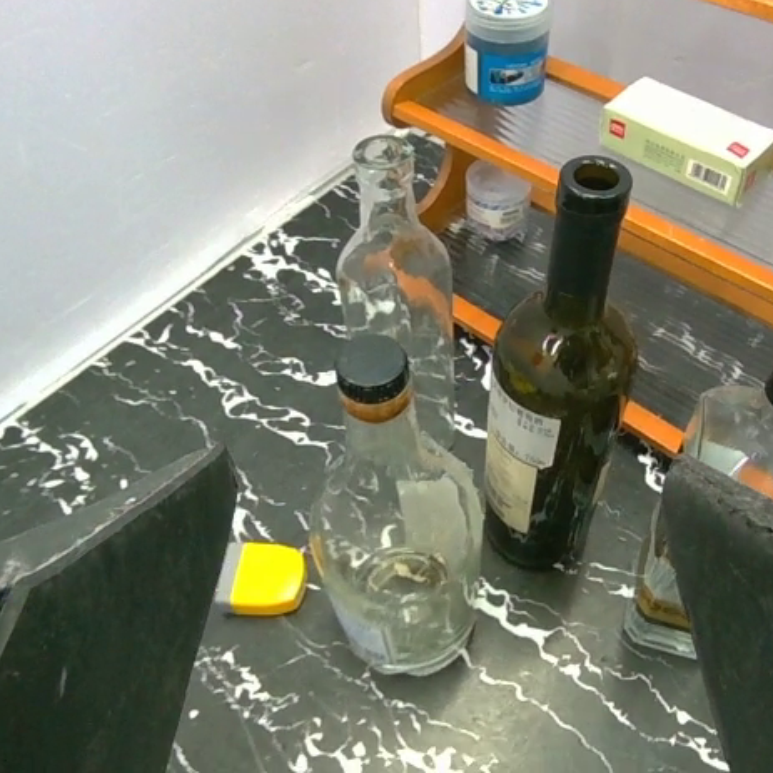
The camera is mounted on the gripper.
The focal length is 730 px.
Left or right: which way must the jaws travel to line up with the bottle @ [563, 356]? right
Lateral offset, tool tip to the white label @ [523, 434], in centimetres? right: 3.8 cm
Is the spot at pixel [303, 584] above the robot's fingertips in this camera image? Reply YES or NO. NO
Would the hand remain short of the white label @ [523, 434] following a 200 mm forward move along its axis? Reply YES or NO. NO
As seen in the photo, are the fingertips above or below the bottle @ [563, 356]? below
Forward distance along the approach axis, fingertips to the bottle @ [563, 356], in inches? 5.7 in
